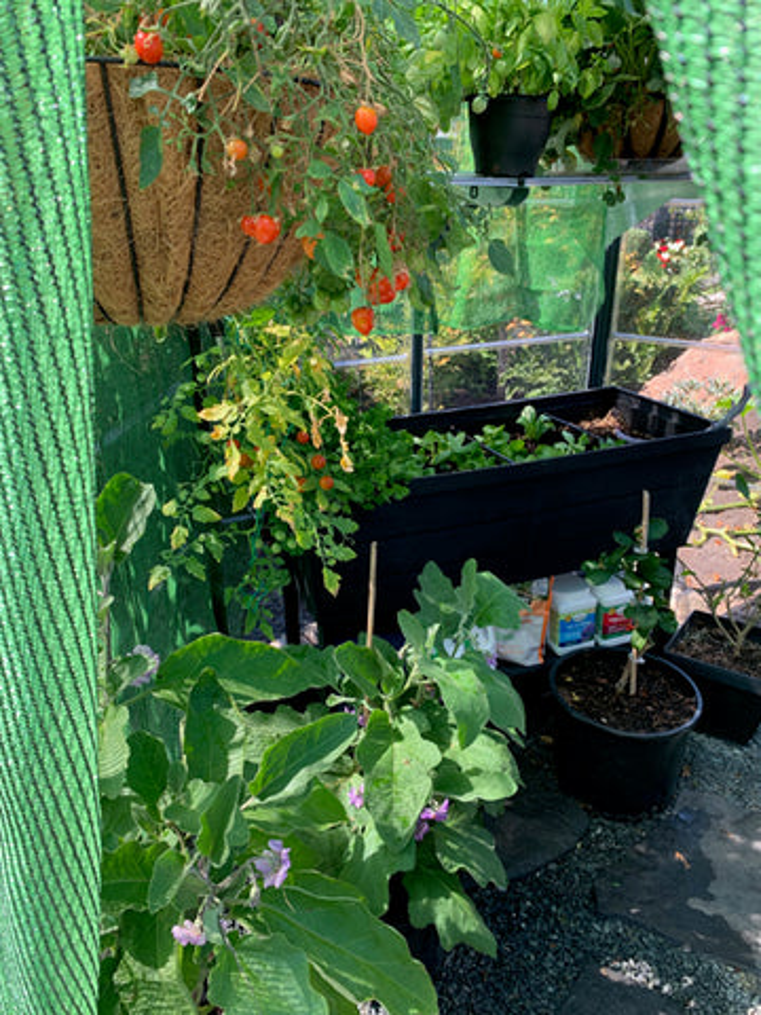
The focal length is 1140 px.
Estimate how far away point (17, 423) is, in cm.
83.4
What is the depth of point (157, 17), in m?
1.05
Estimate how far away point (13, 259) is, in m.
0.82
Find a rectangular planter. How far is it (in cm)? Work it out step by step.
Pixel: (523, 506)
Endpoints: (303, 591), (726, 426)
Apparent size = √((726 - 303)² + (591 - 426)²) = 454 px
Real size ≈ 85.2 cm
Depth = focal length × real size / apparent size = 1140 × 85.2 / 454 = 213.9 cm
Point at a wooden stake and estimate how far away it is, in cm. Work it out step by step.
Pixel: (373, 588)
Endpoints: (368, 648), (375, 542)
Apparent size = √((375 - 368)² + (648 - 542)²) = 106 px
Real size ≈ 15.8 cm
Depth = focal length × real size / apparent size = 1140 × 15.8 / 106 = 169.9 cm
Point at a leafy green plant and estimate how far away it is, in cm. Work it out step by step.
Pixel: (299, 804)
Endpoints: (100, 999), (514, 597)
Apparent size = √((514 - 100)² + (999 - 597)²) = 577 px
Real size ≈ 65.4 cm
Depth = focal length × real size / apparent size = 1140 × 65.4 / 577 = 129.2 cm
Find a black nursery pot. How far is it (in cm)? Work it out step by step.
Pixel: (618, 753)
Endpoints: (550, 690), (673, 794)
Apparent size = √((673 - 550)² + (794 - 690)²) = 161 px
Real size ≈ 29.6 cm
Depth = focal length × real size / apparent size = 1140 × 29.6 / 161 = 209.6 cm
